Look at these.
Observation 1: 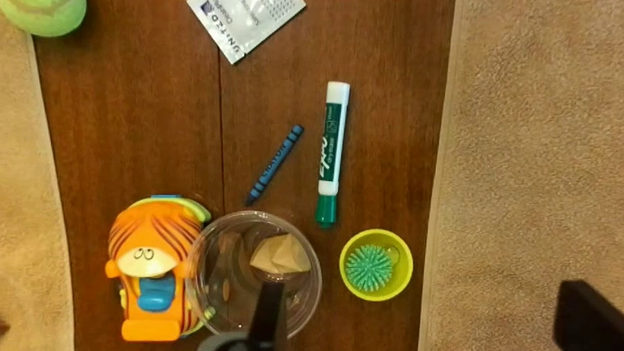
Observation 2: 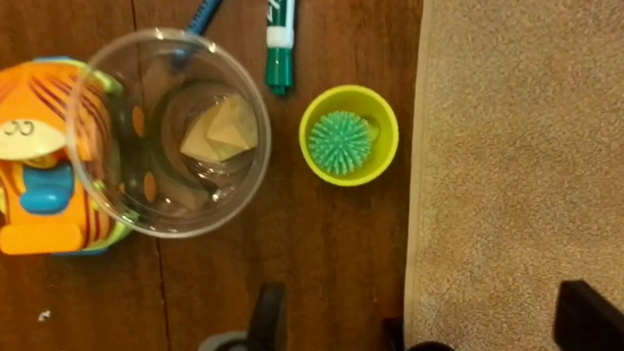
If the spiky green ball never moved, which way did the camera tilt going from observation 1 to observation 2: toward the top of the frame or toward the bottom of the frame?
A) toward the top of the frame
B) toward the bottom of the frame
B) toward the bottom of the frame
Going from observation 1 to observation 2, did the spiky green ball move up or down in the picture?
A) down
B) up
B) up
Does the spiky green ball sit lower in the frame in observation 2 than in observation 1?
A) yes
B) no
B) no
